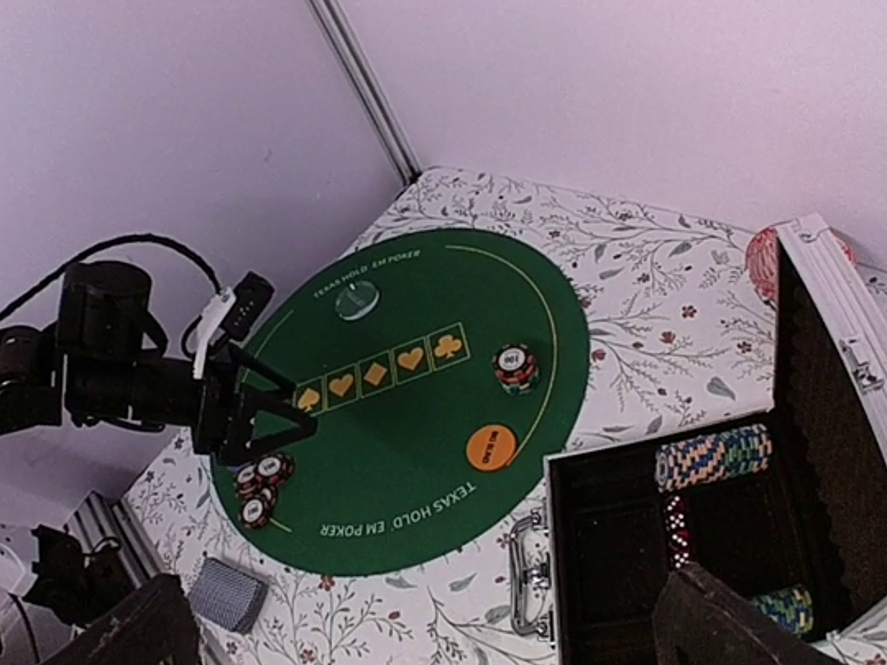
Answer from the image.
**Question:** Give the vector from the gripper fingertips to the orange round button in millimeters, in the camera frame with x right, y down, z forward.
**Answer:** 71, 64, 434

